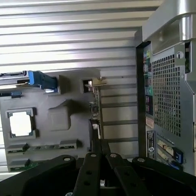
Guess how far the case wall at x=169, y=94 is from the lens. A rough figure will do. 10 in
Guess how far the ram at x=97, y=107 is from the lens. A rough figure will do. 11 in
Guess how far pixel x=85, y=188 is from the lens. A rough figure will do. 3 in
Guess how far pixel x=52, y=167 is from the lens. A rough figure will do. 4 in
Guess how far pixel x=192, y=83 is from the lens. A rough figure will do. 8 in
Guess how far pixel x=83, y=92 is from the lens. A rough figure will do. 12 in
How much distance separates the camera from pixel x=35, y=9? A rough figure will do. 13 in
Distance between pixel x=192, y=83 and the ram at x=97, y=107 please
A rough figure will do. 6 in
